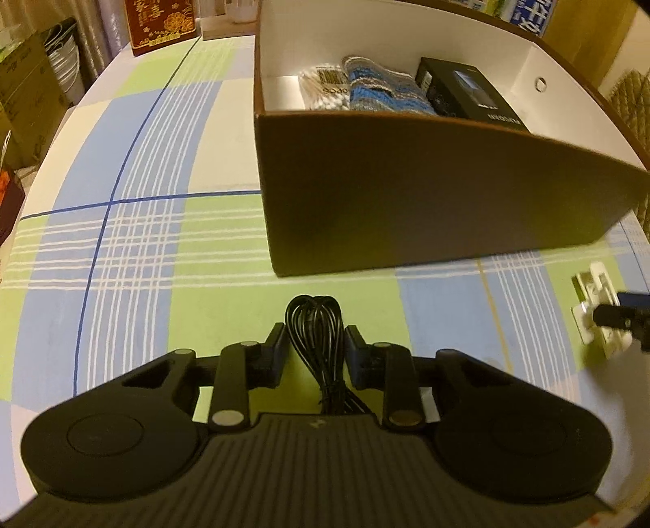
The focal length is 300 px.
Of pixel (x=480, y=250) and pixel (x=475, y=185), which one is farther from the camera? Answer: pixel (x=480, y=250)
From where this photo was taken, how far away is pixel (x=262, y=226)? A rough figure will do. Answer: 20 centimetres
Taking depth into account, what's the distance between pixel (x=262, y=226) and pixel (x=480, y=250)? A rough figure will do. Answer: 15 centimetres
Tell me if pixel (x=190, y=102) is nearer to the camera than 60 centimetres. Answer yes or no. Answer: yes
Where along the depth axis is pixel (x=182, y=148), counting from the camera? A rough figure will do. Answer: 24 centimetres
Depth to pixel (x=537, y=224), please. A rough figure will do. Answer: 17 centimetres
